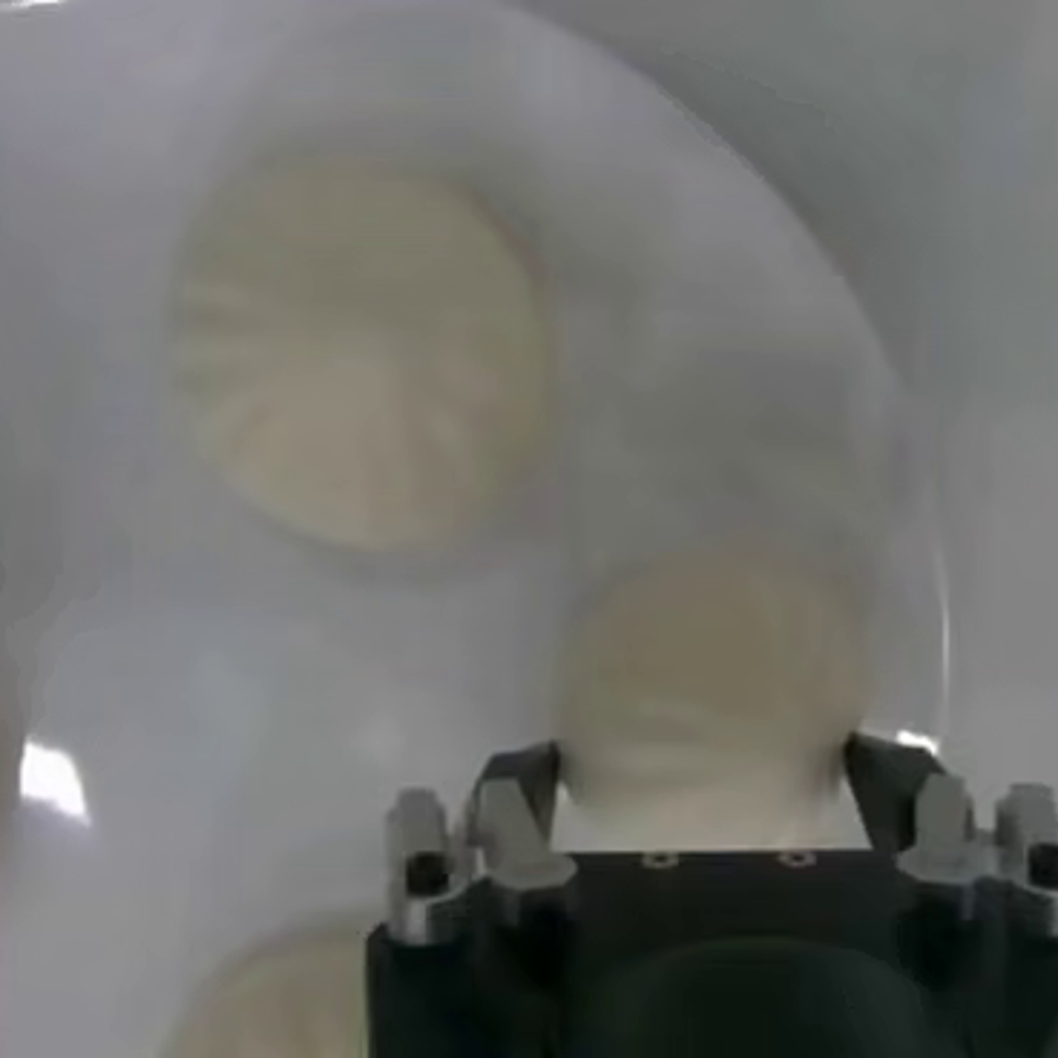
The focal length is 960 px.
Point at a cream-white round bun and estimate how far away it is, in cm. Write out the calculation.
Pixel: (357, 317)
Opposite edges: (360, 162), (360, 547)
Size in pixels = 547 − 162 = 385 px
True size ≈ 8.5 cm
Depth = focal length × true size / size in pixels = 960 × 8.5 / 385 = 21.2 cm
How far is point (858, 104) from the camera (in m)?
0.26
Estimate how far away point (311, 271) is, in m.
0.21
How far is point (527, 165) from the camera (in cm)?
21.7
